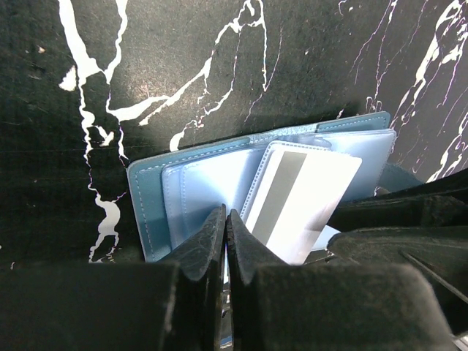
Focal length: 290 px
**Question:** Looking at the image, does the wallet at 178,186 sit to the right of the end effector?
**Answer:** no

**Question:** For this image, determine the depth of the wallet at 178,186.
**Answer:** It's about 0.127 metres away.

